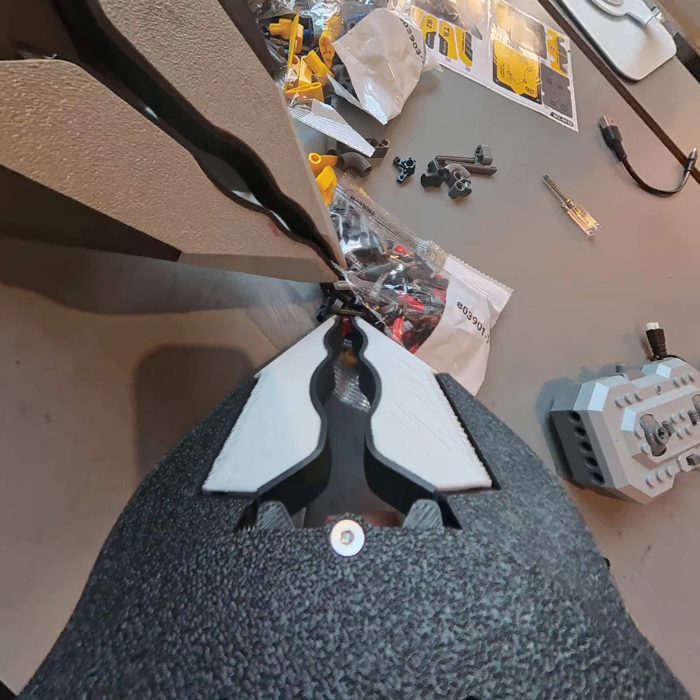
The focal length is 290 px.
Estimate the distance from the camera to point (x=625, y=688). Give it in centimeters. Roughly is fine.

4 cm.

Estimate the distance from the camera to point (x=174, y=190).
A: 7 cm
B: 3 cm
C: 13 cm
D: 4 cm

A

Estimate the distance from the camera to point (x=164, y=72).
A: 57 cm
B: 28 cm
C: 7 cm
D: 14 cm

C

Estimate the distance from the camera to point (x=327, y=265).
A: 23 cm
B: 47 cm
C: 12 cm

C

Estimate the distance from the camera to point (x=120, y=298).
A: 13 cm
B: 23 cm
C: 41 cm

A

Estimate the distance from the camera to point (x=193, y=71).
A: 5 cm
B: 7 cm

B

i need the depth for point (x=571, y=143)
A: 8 cm
B: 26 cm
C: 48 cm
D: 14 cm

B

What's the length of the vector from point (x=327, y=265) to point (x=120, y=298)?
A: 6 cm
B: 15 cm
C: 9 cm

C

